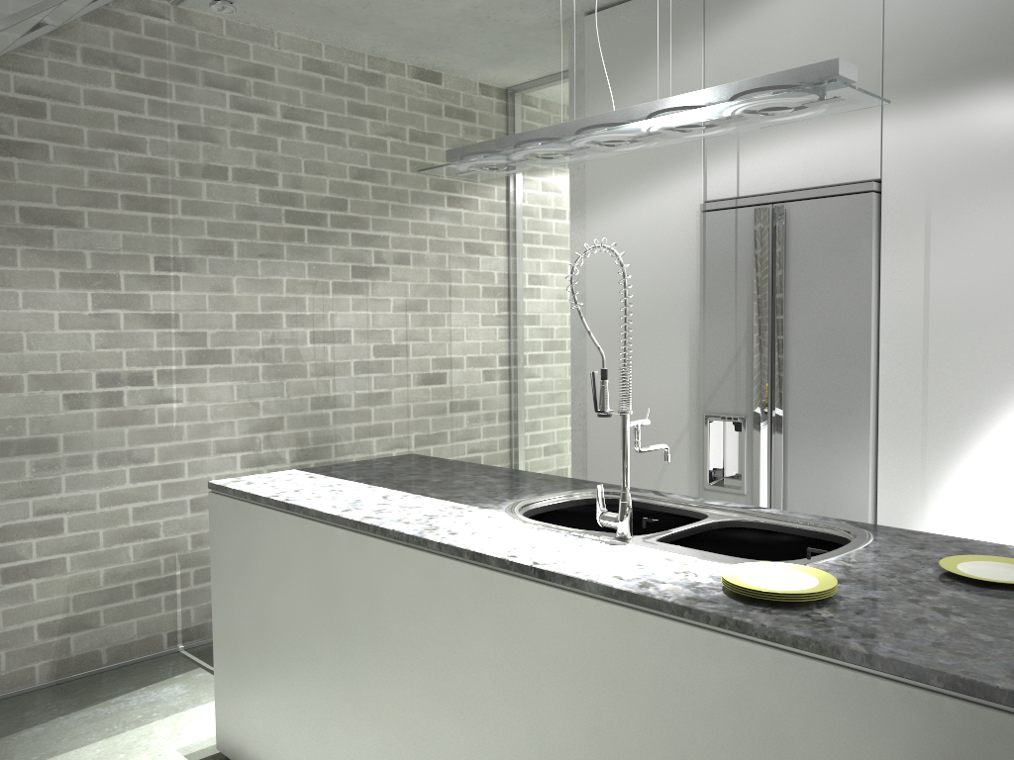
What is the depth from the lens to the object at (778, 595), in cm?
171.7
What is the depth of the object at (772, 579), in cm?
171.6
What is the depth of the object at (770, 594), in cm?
171.7
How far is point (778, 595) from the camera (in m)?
1.708
